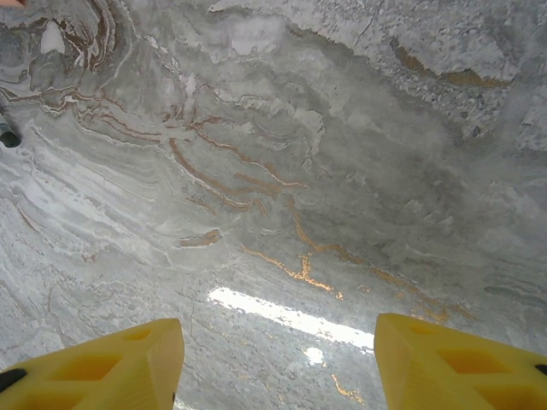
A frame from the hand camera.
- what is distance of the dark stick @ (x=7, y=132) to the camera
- 8 in
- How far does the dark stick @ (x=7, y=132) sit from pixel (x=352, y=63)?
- 8 in
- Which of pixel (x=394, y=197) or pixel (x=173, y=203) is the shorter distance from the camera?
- pixel (x=394, y=197)
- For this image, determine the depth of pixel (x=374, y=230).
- 5 in
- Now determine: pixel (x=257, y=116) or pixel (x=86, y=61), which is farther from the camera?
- pixel (x=86, y=61)
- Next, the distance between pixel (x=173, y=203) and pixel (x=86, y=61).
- 4 in
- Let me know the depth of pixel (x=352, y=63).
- 5 in
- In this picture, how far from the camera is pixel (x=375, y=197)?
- 5 in
